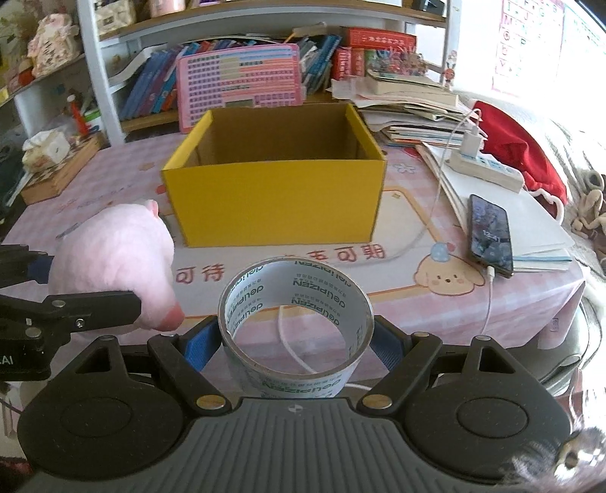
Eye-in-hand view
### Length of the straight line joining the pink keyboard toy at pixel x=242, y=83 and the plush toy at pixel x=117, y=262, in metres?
Close to 0.644m.

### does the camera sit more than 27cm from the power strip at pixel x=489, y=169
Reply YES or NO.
YES

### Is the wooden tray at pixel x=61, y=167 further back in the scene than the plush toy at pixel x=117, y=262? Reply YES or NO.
YES

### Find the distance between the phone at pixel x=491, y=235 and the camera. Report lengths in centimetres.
Looks like 33.1cm.

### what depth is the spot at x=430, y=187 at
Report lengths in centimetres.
Maybe 44.6cm.

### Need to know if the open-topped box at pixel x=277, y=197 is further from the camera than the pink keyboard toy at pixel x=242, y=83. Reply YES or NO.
NO

